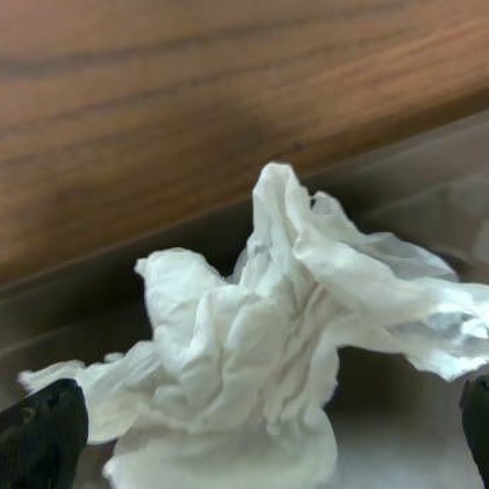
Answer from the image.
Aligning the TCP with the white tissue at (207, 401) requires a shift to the left.
